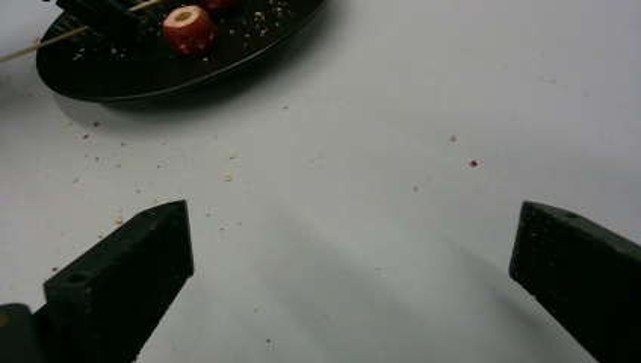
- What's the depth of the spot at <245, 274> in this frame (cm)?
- 12.4 cm
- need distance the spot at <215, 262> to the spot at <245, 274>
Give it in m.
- 0.014 m
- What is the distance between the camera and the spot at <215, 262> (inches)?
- 5.1 in
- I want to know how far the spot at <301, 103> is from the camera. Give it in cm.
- 17.5 cm
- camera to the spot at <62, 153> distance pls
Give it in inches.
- 7.3 in
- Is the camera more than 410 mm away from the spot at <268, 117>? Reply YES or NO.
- NO
